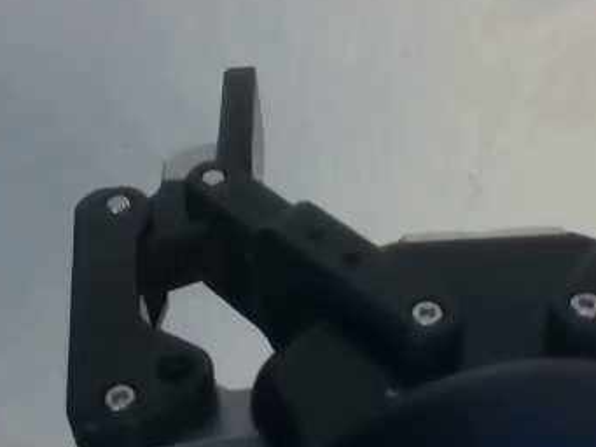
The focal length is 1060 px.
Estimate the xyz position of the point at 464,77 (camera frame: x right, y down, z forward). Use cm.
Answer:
(6.7, -5.9, 43.0)

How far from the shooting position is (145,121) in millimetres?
444

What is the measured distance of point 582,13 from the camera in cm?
41.1

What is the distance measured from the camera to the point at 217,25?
16.36 inches

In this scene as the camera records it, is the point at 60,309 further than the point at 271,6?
Yes

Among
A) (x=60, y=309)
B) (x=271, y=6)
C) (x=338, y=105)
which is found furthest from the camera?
(x=60, y=309)

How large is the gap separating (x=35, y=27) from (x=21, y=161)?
66 millimetres

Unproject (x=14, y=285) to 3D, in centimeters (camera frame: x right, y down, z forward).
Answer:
(-13.3, 2.9, 50.3)

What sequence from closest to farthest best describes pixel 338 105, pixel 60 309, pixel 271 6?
pixel 271 6
pixel 338 105
pixel 60 309

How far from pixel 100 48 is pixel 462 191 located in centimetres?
16.6

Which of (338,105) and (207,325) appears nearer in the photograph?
(338,105)

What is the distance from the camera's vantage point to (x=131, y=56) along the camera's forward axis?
0.425 meters

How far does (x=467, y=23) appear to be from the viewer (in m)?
0.414

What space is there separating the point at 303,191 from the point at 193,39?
0.087m

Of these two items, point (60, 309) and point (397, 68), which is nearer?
point (397, 68)

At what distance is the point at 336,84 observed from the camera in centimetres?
43.2

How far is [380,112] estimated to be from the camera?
1.444 feet

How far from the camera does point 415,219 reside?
1.562ft

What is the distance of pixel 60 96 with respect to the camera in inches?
17.22

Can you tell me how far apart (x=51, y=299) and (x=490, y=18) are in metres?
0.244

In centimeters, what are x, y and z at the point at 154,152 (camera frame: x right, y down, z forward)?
(-6.1, -3.0, 45.5)

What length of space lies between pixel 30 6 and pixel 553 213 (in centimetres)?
23.9

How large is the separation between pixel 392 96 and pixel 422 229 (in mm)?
73
